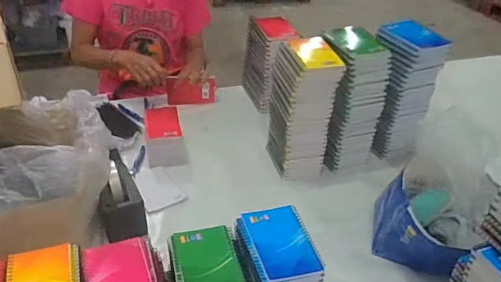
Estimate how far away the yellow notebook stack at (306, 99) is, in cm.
98.6
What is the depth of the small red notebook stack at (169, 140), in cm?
105.9
